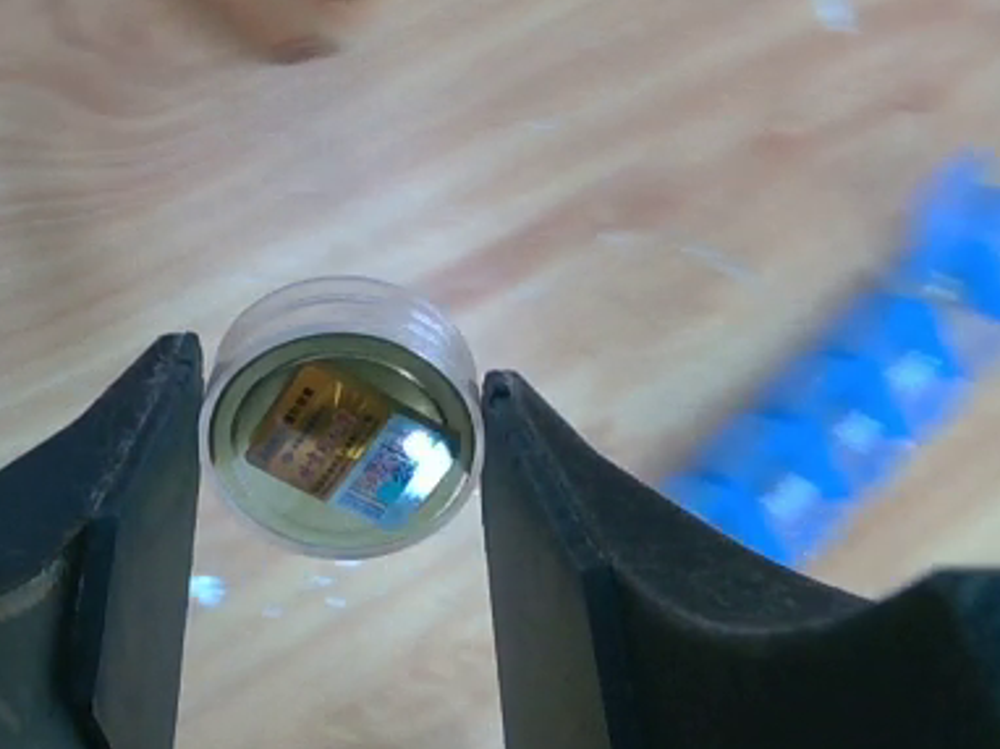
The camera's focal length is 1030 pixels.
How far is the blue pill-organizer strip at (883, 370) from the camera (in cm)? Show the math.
Physical size ≈ 4.5 cm
Edges: (834, 327), (944, 424)
Apparent size = sqrt((944 - 834)^2 + (424 - 327)^2) = 147 px
Depth = focal length * physical size / apparent size = 1030 * 4.5 / 147 = 31.5 cm
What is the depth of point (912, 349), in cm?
31.1
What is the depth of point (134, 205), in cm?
25.1
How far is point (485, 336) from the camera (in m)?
0.286
